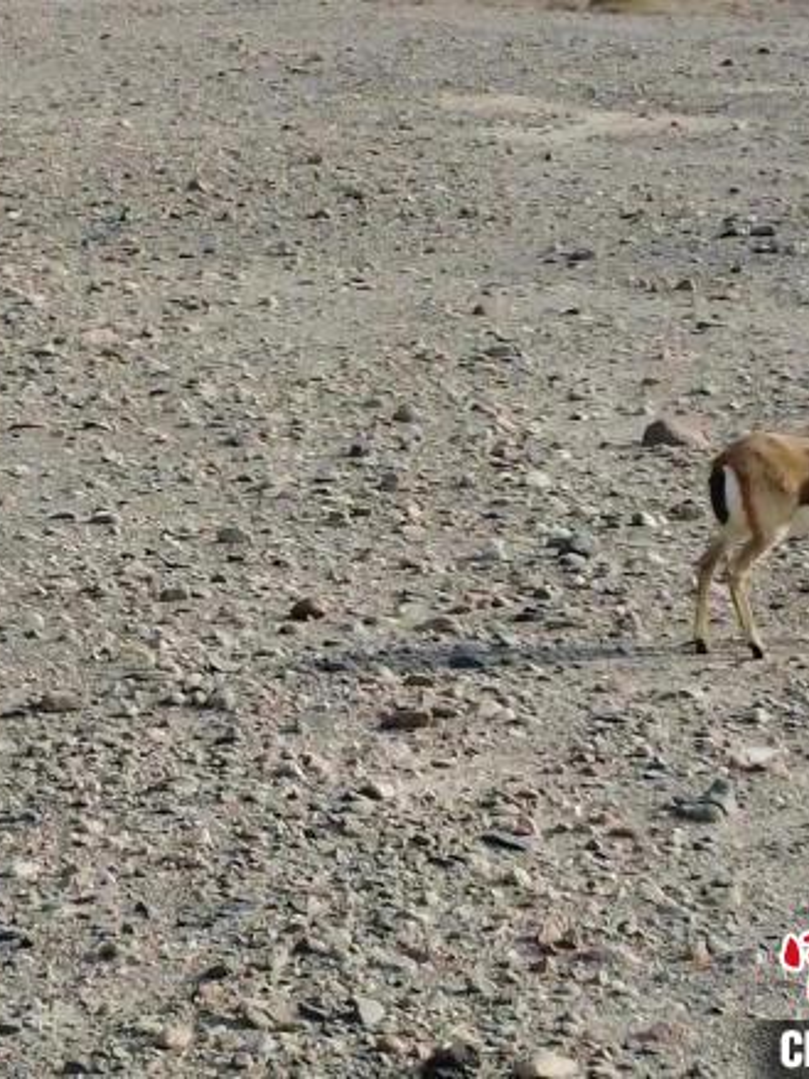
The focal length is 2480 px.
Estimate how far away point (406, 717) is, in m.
12.570
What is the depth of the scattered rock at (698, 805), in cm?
1165.2
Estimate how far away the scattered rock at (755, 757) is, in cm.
1221.9
